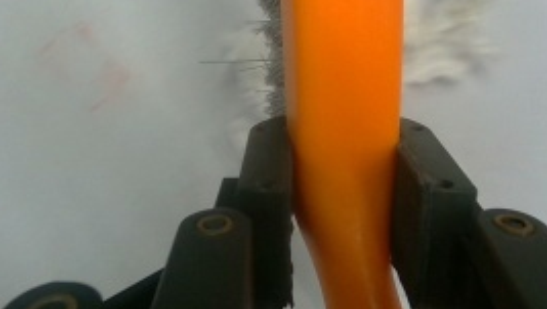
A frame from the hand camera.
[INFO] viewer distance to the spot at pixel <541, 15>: 208 millimetres
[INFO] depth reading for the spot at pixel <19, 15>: 233 millimetres
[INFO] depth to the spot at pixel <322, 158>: 89 millimetres
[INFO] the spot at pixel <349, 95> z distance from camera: 85 millimetres
